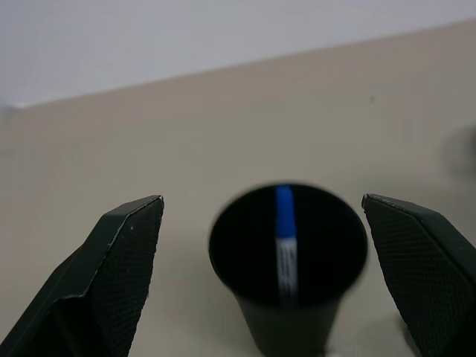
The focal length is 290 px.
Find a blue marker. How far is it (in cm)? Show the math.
Pixel: (282, 230)
Endpoints: (276, 246), (297, 245)
Size in pixels = sqrt((297 - 276)**2 + (246 - 245)**2) = 21 px
True size ~ 1.2 cm
Distance from the camera = focal length * true size / size in pixels = 290 * 1.2 / 21 = 16.6 cm
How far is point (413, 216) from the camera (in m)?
0.075
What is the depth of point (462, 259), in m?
0.061
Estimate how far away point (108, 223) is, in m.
0.072
